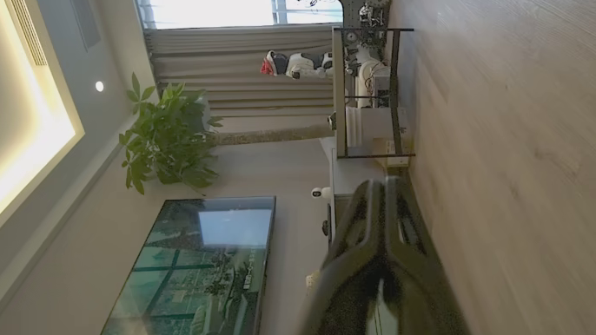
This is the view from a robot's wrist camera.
Q1. From the camera, how far is the potted plant @ (167, 134)? (in metres) Just the number.
A1. 3.80

Q2. For the television @ (189, 283) and pixel (517, 11), whose distance to the camera is larger?
A2. television @ (189, 283)

Q3. Which is nearer in depth, pixel (454, 3) or pixel (275, 69)?
A3. pixel (454, 3)

Q4. Need depth of pixel (142, 135) from the camera. (in metres) Just the number.
A4. 3.82

Q5. Would you say pixel (19, 289) sits under 5 m away from the camera? True or false?
A5. True.

